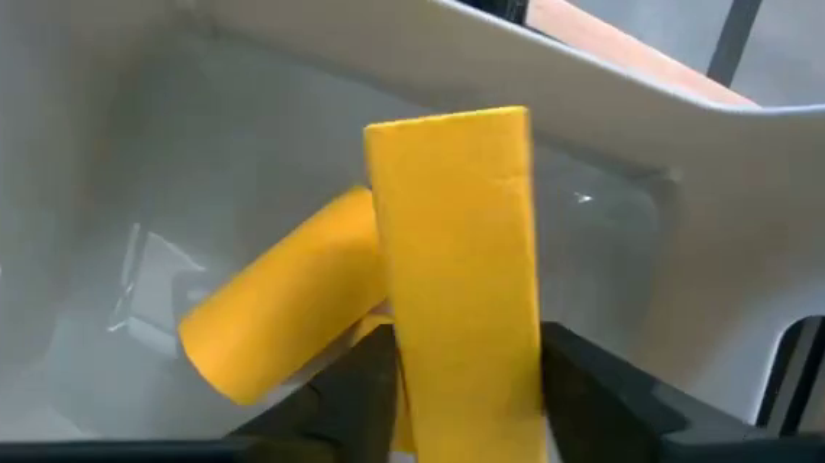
lateral and vertical fingertip move to the yellow block @ [449, 161]	left 1 centimetre, then up 4 centimetres
viewer distance to the yellow block @ [449, 161]	8 centimetres
